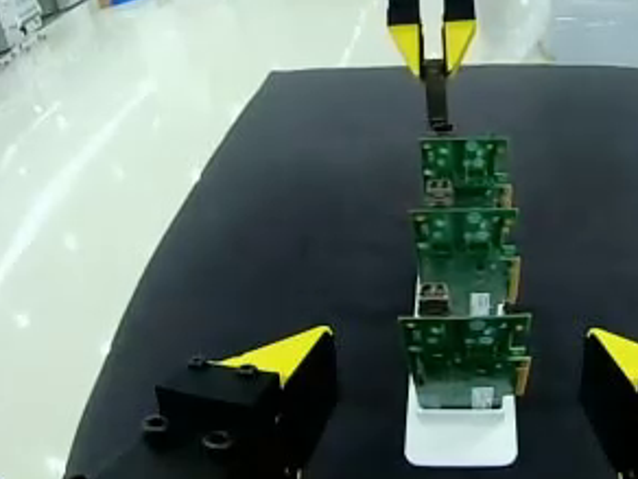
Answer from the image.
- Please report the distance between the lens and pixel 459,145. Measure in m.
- 0.313 metres
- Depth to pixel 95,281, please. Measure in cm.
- 173.1 centimetres
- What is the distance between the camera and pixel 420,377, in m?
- 0.263 metres
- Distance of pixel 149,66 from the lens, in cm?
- 320.5 centimetres
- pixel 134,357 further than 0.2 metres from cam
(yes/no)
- yes
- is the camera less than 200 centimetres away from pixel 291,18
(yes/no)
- no
